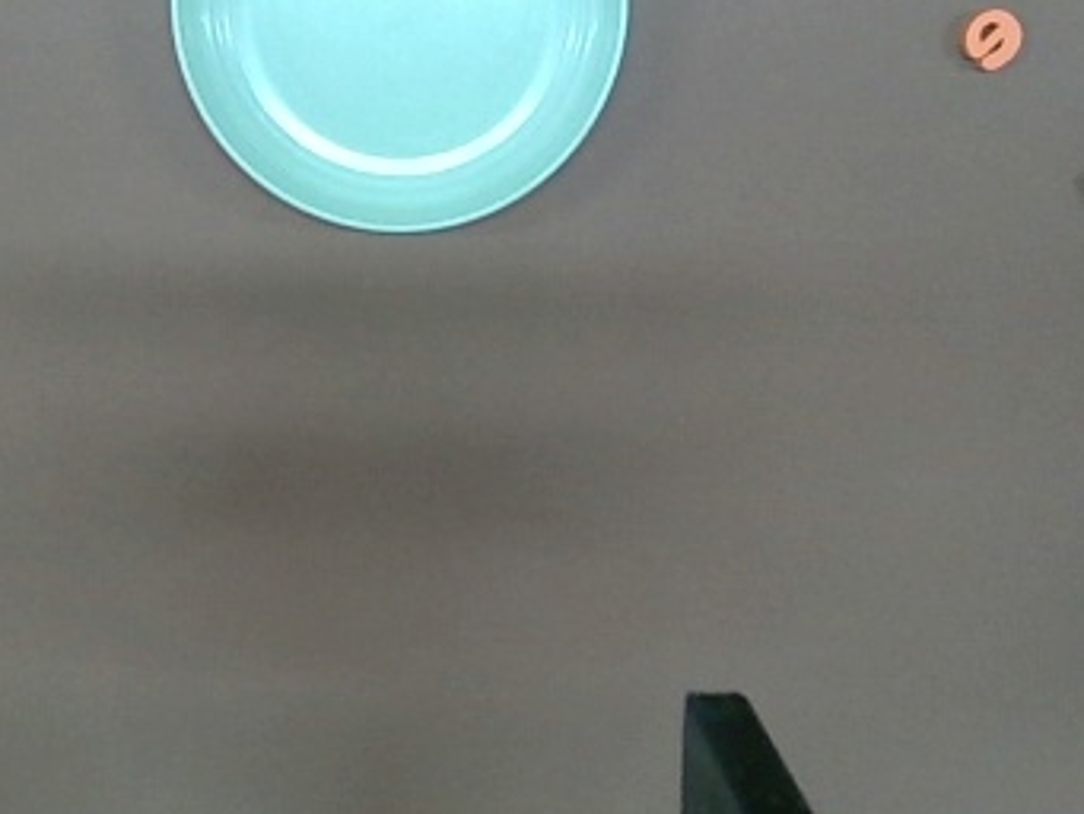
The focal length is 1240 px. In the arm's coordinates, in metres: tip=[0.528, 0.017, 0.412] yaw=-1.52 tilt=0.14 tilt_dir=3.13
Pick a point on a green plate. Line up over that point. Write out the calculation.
Green plate: pixel (402, 7)
Going straight down, the gripper lands at: (385, 190)
Error right in the picture ≈ 0.008 m
Error up in the picture ≈ 0.080 m
Picture right, in the arm's axes = (cos(yaw), sin(yaw)) = (cos(-1.52), sin(-1.52)) = (0.051, -0.999)
Picture up, in the arm's axes = (-sin(yaw), cos(yaw)) = (0.999, 0.051)
Move = error right × picture right + error up × picture up = 0.008 × (0.051, -0.999) + 0.080 × (0.999, 0.051) = (0.080, -0.004) m
Goal = tip + move = (0.528, 0.017) + (0.080, -0.004) = (0.608, 0.013) m
Distance to move = √(0.080² + (-0.004)²) = 0.080 m
Lined up to begin with (within 0.02 m)? 0.080 ≥ 0.02, so no
